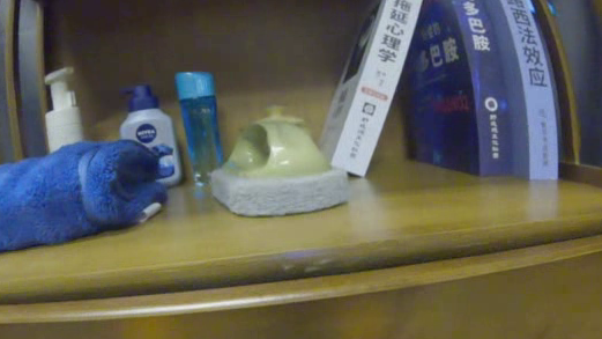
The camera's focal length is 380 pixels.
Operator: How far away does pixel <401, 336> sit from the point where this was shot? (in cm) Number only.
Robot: 12.7
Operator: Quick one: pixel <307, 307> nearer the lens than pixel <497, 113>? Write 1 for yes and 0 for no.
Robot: 1
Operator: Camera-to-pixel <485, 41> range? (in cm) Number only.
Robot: 29.6
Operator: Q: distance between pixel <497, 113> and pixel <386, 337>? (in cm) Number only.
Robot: 26.2
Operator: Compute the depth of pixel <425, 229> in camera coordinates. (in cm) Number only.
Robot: 15.7
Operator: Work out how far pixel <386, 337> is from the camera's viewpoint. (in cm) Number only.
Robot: 12.6
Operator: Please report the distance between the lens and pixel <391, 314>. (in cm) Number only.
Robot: 12.6
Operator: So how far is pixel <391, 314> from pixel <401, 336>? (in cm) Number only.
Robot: 1.3
